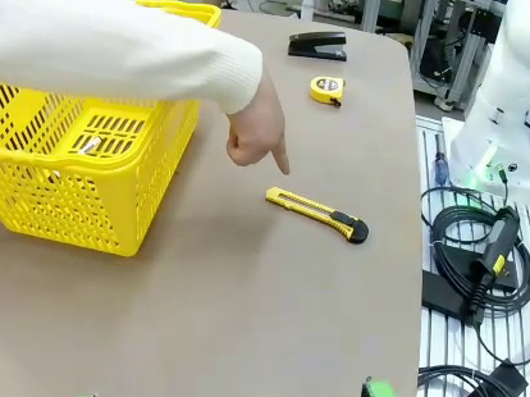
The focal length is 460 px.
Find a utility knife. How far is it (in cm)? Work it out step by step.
Location: (318, 214)
Edges: (271, 189), (367, 237)
Apparent size = √((367 - 271)² + (237 - 189)²) = 107 px
Real size ≈ 14.3 cm
Distance from the camera = focal length × real size / apparent size = 460 × 14.3 / 107 = 61.5 cm
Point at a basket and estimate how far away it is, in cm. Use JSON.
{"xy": [65, 164], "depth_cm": 39.0}
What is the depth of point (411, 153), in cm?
68.2
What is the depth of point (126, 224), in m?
0.487
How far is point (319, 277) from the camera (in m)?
0.542
